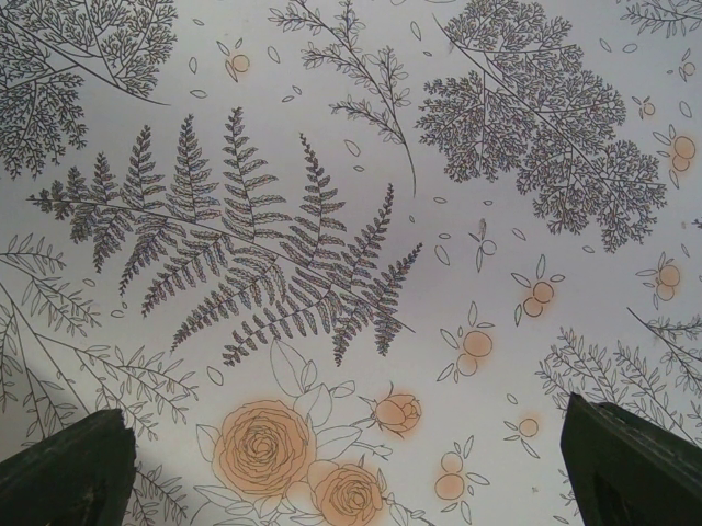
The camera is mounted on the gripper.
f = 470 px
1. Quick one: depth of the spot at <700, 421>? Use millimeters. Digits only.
210
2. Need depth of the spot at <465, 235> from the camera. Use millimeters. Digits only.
203
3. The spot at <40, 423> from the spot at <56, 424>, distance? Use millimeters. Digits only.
6
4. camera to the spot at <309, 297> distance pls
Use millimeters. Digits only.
195
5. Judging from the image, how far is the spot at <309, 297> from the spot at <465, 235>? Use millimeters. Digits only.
72
